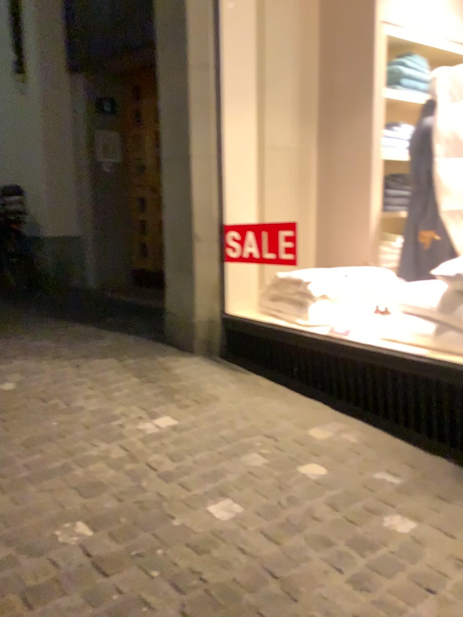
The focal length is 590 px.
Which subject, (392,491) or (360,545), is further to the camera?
(392,491)

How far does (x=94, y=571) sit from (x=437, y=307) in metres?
1.93

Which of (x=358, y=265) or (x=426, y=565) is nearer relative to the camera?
(x=426, y=565)

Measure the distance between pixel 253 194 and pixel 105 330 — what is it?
1530mm

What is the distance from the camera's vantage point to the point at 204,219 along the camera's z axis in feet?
12.8

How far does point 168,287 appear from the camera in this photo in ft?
12.8

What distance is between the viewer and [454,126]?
3371 millimetres

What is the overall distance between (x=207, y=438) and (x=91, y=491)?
64cm

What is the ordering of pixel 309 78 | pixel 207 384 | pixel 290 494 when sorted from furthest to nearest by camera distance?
pixel 309 78, pixel 207 384, pixel 290 494

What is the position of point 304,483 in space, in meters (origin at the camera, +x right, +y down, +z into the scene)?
(0.29, 0.69, 2.35)

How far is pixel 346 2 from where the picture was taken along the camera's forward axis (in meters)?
3.98

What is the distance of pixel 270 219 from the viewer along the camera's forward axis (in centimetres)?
421

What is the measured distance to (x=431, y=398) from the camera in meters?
2.71

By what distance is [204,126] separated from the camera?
3.79 meters

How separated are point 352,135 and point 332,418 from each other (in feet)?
7.05

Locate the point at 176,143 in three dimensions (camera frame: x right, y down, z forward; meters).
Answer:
(-0.34, -1.04, 3.72)

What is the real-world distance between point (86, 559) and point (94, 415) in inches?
44.6

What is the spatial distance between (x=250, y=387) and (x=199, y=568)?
5.13 ft

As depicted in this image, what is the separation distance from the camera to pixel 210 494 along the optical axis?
2.25 meters

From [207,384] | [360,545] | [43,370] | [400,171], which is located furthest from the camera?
[400,171]

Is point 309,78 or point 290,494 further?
point 309,78

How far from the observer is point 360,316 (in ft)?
10.4

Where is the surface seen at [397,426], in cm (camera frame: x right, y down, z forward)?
(81, 57, 288)
